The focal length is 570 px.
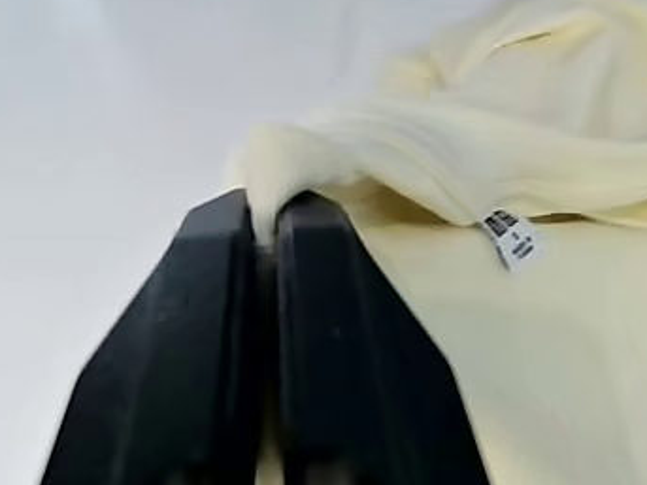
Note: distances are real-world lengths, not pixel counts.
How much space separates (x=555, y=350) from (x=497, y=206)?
0.167 ft

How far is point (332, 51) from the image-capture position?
36.9cm

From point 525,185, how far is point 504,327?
0.166 ft

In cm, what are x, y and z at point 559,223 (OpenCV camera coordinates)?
(8.3, -0.7, 20.4)

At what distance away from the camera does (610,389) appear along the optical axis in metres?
0.170

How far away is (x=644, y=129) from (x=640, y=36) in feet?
0.192

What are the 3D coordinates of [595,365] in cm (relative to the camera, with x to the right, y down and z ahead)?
(8.0, 3.6, 17.5)

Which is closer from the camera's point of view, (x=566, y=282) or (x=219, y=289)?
(x=219, y=289)

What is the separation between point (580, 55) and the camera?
254 mm

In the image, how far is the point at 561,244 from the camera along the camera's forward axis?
19.8 cm

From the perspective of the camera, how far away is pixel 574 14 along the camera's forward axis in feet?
0.874

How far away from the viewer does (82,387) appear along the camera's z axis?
0.062 m

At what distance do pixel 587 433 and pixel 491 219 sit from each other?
0.072 metres

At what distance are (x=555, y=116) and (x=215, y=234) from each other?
7.96 inches

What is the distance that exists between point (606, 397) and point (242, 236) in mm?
139

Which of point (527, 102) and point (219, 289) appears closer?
point (219, 289)

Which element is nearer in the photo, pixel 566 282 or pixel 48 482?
pixel 48 482

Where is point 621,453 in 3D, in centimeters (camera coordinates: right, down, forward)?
(7.9, 5.5, 16.0)

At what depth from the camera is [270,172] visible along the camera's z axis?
0.086m

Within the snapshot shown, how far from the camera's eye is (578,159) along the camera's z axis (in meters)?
0.201

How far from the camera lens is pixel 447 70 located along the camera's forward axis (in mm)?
298
